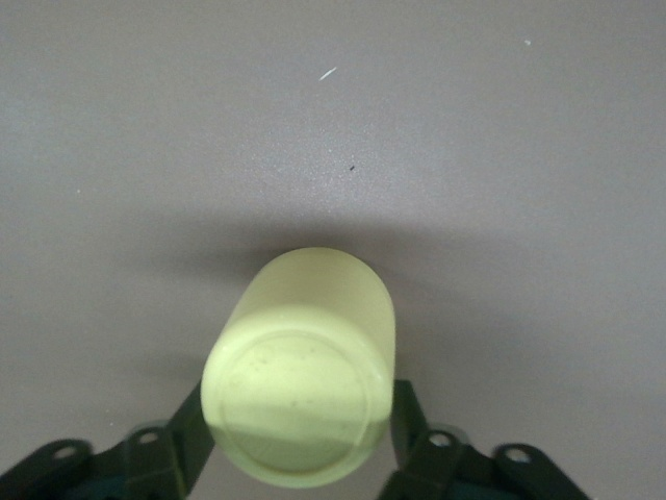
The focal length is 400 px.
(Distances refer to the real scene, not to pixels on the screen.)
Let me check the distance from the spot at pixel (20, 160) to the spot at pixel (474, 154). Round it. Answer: about 22 cm
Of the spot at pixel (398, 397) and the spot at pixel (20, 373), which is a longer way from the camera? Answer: the spot at pixel (20, 373)
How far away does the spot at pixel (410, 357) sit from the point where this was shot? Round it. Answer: about 20 cm
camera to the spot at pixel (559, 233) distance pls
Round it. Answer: about 19 cm
